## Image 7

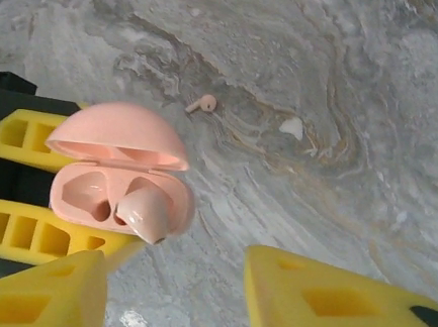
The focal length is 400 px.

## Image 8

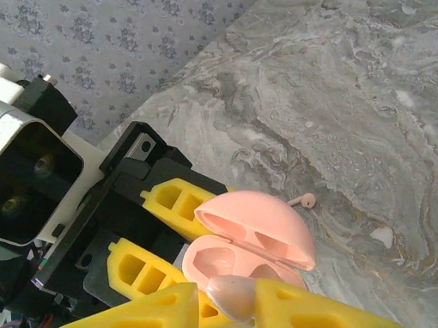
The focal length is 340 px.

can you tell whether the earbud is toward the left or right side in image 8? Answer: right
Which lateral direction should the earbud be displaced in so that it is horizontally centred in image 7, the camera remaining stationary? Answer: right
